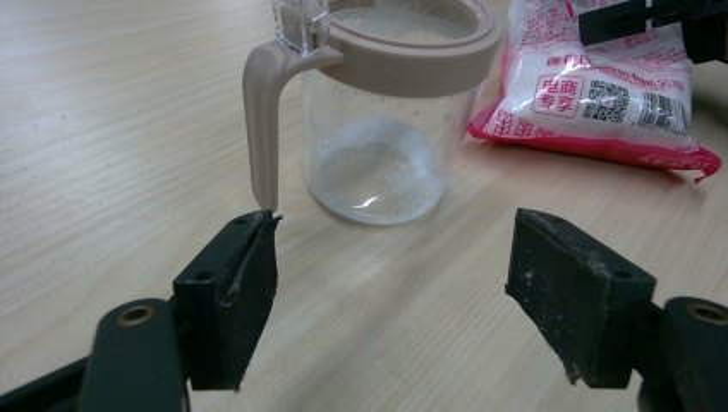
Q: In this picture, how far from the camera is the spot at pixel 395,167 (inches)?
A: Around 6.3 in.
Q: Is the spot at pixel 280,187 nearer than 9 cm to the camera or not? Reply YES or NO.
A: NO
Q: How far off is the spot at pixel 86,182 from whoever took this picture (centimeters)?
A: 18.9 cm or so.
